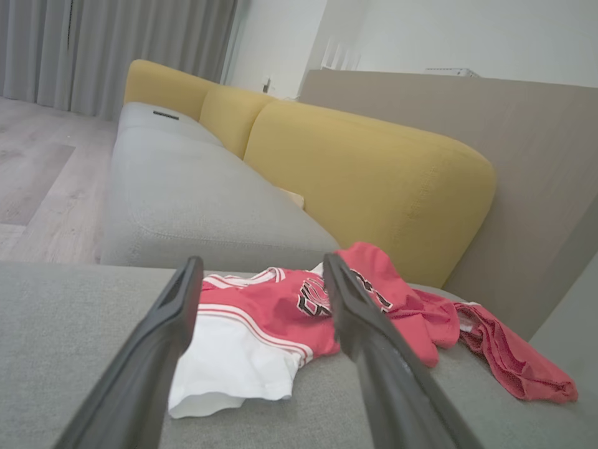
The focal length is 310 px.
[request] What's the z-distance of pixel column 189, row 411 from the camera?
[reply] 204 mm
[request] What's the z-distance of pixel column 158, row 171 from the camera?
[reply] 798 mm
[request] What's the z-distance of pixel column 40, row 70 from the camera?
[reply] 2598 mm
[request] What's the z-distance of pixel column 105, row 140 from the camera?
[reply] 2246 mm
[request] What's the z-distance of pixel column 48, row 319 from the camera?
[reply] 234 mm
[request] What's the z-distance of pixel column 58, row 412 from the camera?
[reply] 171 mm
